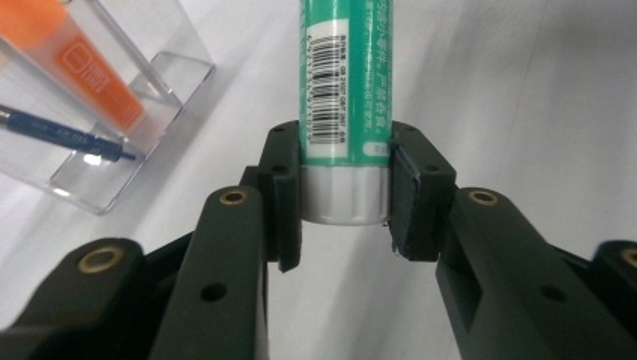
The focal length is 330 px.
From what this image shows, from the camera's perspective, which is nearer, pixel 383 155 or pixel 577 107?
pixel 383 155

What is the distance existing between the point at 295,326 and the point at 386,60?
0.382ft

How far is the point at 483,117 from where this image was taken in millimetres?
179

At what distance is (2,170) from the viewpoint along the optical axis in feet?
0.680

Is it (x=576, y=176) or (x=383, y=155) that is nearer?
(x=383, y=155)

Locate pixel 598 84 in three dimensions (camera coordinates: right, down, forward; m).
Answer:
(0.152, -0.052, 0.176)

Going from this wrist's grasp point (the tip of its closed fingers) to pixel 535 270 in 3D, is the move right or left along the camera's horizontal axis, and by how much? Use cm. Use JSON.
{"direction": "right", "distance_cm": 3.4}

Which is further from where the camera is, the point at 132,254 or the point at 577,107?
the point at 577,107

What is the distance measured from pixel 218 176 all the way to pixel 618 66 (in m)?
0.232

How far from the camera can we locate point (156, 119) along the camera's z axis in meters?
0.215

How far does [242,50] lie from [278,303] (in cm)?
17.9

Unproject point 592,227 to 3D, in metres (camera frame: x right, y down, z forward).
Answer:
(0.122, 0.021, 0.144)

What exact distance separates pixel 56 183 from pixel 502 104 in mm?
276

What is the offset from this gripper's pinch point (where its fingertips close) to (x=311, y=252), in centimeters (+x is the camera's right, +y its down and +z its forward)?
(-0.8, 4.0, 5.2)

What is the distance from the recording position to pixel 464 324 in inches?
2.78

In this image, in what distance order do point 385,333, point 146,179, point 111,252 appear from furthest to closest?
1. point 146,179
2. point 385,333
3. point 111,252

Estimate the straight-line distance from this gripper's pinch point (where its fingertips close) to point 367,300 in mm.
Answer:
72

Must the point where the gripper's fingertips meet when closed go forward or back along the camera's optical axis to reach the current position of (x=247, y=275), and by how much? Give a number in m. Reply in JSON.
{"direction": "back", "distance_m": 0.051}

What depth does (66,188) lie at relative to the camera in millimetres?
204

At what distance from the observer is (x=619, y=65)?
0.179 metres

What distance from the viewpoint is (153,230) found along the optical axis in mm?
180

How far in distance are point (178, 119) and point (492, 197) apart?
7.76 inches

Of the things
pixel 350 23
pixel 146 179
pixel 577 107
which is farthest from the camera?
pixel 146 179

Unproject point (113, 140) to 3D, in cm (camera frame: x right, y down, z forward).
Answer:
(-11.6, -2.3, 18.3)

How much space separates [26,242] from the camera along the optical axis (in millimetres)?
192

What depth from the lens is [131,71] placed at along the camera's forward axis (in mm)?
179

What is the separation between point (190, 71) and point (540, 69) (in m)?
0.220
